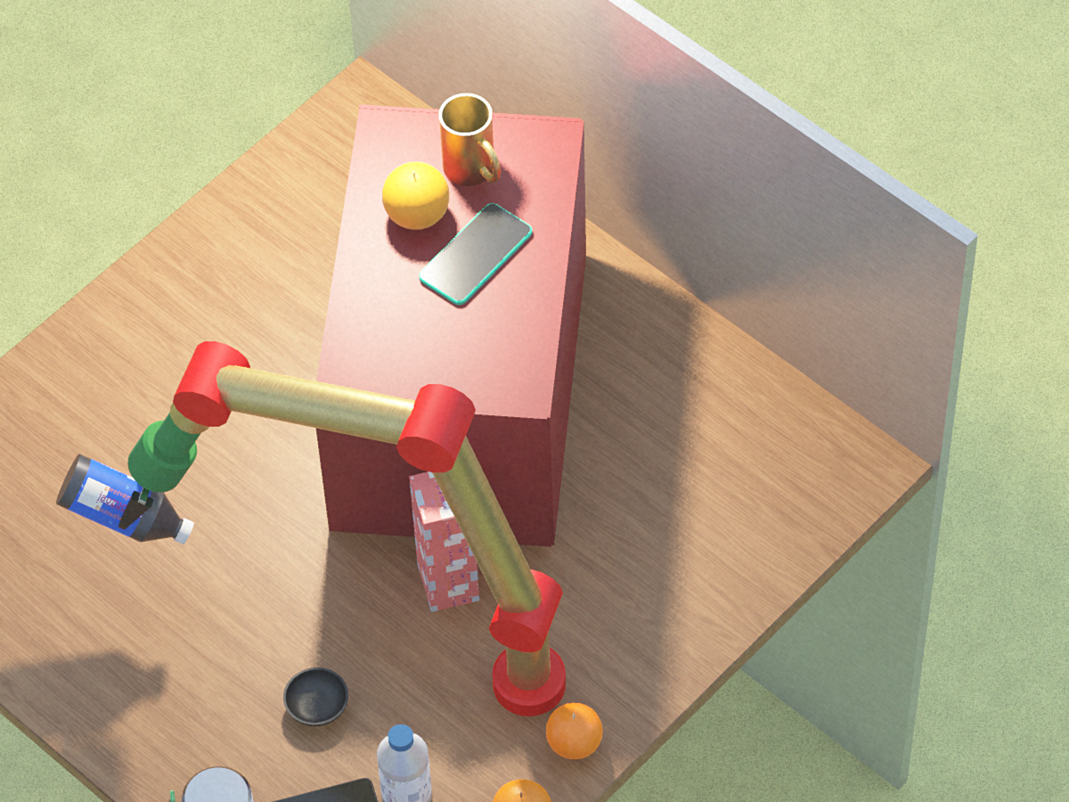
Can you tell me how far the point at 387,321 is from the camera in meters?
4.556

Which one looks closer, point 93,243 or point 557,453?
point 557,453

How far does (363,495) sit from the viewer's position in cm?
465.3

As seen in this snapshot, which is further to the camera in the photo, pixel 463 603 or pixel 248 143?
pixel 248 143

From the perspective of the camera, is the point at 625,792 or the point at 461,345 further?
the point at 625,792

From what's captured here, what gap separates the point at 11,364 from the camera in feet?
16.037

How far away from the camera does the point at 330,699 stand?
4592 mm

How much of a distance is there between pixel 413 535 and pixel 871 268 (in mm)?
679

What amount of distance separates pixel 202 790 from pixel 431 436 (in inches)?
24.83

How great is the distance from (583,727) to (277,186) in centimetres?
96.8

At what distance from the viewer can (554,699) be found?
456.4cm

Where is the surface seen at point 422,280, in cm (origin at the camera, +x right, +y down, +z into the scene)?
(-13.8, -14.9, 458.1)

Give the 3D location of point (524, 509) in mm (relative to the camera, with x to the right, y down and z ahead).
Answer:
(-13, 135, 4644)

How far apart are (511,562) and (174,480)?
432mm

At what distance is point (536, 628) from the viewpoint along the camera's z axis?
4.408m

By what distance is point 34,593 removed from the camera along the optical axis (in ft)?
15.389

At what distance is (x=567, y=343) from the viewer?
4693 millimetres
